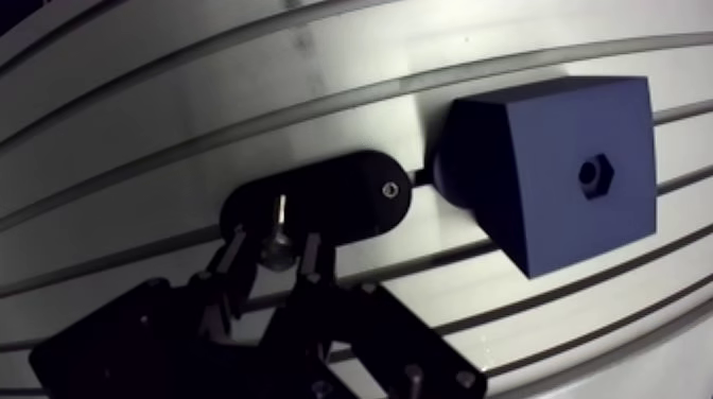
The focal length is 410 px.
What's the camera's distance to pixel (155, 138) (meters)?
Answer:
0.205 m
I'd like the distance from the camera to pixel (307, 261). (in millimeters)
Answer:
149 mm
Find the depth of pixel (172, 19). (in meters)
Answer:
0.187 m
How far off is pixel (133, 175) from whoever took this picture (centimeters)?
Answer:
21.4 cm
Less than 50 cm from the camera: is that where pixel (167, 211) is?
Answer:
yes
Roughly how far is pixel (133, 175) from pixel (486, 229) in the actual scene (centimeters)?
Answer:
20.2 cm
